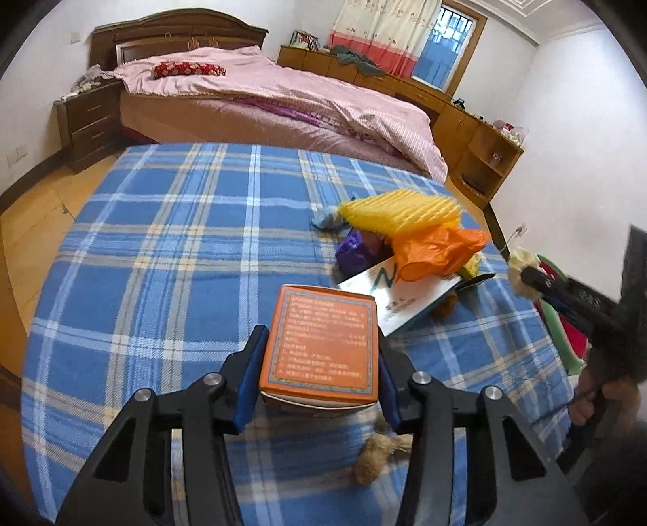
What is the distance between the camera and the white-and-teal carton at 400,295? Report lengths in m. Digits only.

0.160

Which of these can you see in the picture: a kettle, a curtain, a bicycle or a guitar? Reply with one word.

Curtain

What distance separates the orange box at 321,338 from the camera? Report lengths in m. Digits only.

0.091

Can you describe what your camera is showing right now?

A gripper is closing around an orange box on a cloth-covered table, with crumpled wrappers behind it and a bedroom in the background.

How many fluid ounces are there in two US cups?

There are 16 US fluid ounces in two US cups.

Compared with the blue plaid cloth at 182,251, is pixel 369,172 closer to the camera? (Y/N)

N

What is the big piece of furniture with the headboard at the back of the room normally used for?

Sleeping on

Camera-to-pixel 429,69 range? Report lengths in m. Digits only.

2.309

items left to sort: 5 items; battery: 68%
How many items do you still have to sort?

I still have 5 items left to sort.

